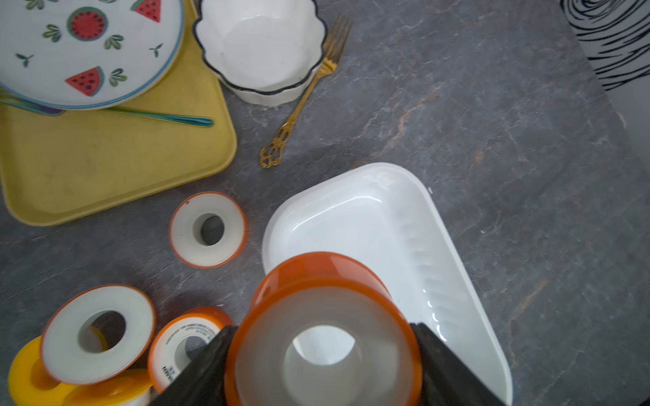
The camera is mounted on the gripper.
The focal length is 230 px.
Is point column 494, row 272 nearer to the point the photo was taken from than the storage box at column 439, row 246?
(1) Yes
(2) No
(2) No
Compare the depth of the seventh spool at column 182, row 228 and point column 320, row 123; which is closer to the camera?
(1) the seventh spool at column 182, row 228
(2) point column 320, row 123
(1) the seventh spool at column 182, row 228
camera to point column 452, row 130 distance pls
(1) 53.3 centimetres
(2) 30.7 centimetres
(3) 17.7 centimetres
(2) 30.7 centimetres
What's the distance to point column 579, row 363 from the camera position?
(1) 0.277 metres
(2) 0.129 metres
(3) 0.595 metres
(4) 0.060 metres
(1) 0.277 metres
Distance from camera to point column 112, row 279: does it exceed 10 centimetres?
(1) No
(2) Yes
(2) Yes
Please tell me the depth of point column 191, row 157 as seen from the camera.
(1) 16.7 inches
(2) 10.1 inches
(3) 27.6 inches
(2) 10.1 inches
